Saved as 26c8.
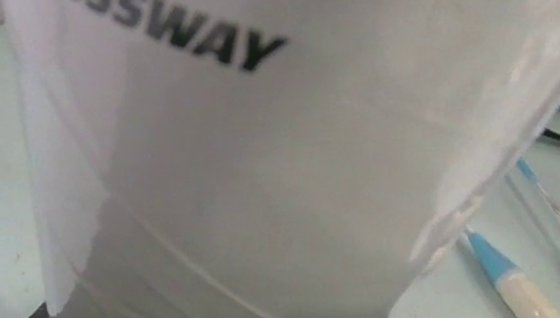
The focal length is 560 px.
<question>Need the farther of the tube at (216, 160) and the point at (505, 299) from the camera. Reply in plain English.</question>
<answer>Of the tube at (216, 160) and the point at (505, 299), the one sitting further away is the point at (505, 299).</answer>
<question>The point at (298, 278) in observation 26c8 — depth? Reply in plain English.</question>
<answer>The estimated depth of the point at (298, 278) in observation 26c8 from the camera is 6.1 cm.</answer>
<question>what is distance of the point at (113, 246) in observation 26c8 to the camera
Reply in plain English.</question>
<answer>The point at (113, 246) in observation 26c8 lies at roughly 6.1 cm from the camera.</answer>
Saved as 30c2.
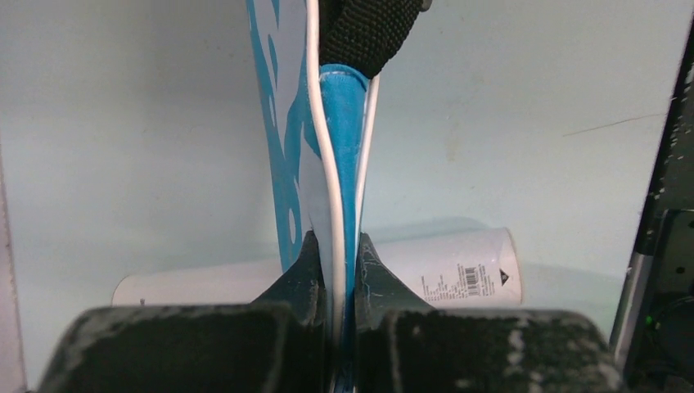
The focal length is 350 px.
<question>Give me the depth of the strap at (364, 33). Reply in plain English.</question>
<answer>Measured from the camera, the strap at (364, 33) is 8.3 cm away.</answer>
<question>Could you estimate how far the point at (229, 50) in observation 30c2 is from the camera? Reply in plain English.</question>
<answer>Along the camera's viewing axis, the point at (229, 50) in observation 30c2 is 35.1 cm out.</answer>
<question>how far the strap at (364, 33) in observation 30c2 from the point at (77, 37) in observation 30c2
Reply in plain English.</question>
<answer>The straight-line distance between the strap at (364, 33) in observation 30c2 and the point at (77, 37) in observation 30c2 is 45.2 cm.</answer>
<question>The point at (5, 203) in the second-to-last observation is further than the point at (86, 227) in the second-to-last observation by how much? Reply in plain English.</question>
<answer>The point at (5, 203) in the second-to-last observation is farther from the camera than the point at (86, 227) in the second-to-last observation by 37.2 cm.</answer>
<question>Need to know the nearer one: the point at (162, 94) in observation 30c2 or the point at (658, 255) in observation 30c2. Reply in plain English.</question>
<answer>For the point at (162, 94) in observation 30c2 versus the point at (658, 255) in observation 30c2, closer to the camera is the point at (658, 255) in observation 30c2.</answer>
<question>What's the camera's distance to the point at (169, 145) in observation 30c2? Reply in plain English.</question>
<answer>The distance from the camera to the point at (169, 145) in observation 30c2 comes out to 38.4 cm.</answer>
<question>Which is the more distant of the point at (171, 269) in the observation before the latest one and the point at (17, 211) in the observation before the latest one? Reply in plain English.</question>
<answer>In terms of distance to the camera, between the point at (171, 269) in the observation before the latest one and the point at (17, 211) in the observation before the latest one the larger belongs to the point at (17, 211) in the observation before the latest one.</answer>
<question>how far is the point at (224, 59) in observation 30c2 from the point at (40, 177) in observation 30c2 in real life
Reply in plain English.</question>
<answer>Measured in 3D, the distance from the point at (40, 177) in observation 30c2 to the point at (224, 59) in observation 30c2 is 29.4 cm.</answer>
